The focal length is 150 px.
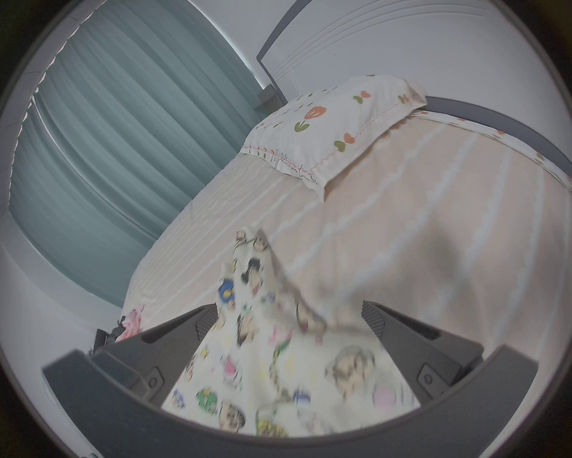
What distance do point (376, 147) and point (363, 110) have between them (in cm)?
8.0

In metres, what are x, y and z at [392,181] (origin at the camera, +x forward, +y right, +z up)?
(0.200, 0.162, 0.072)

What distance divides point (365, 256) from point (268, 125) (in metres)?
0.554

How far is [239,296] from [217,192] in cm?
58.5

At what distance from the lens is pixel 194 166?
1.126 meters

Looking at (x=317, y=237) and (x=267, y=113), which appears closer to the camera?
(x=317, y=237)

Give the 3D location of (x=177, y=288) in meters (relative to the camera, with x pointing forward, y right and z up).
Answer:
(0.376, -0.316, -0.172)

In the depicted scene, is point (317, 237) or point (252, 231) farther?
point (252, 231)

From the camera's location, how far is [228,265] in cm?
27.8

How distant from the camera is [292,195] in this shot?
0.312m

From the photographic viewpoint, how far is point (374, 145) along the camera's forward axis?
0.267 meters

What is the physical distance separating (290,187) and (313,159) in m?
0.098

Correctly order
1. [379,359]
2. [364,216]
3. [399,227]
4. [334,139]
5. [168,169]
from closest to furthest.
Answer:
[379,359], [399,227], [364,216], [334,139], [168,169]

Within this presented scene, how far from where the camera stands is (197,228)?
548mm

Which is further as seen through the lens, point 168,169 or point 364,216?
point 168,169

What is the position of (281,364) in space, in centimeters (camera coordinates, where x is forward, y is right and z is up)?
(11.2, -0.4, -12.3)

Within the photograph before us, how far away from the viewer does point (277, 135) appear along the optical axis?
1.189ft

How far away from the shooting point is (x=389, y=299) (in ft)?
0.418

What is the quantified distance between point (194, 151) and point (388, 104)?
133.3 centimetres

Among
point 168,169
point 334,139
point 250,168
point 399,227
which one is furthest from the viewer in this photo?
point 168,169

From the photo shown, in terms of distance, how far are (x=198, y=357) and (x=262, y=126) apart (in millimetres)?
743

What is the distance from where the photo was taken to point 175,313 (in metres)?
0.312

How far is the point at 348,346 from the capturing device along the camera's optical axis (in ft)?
0.342
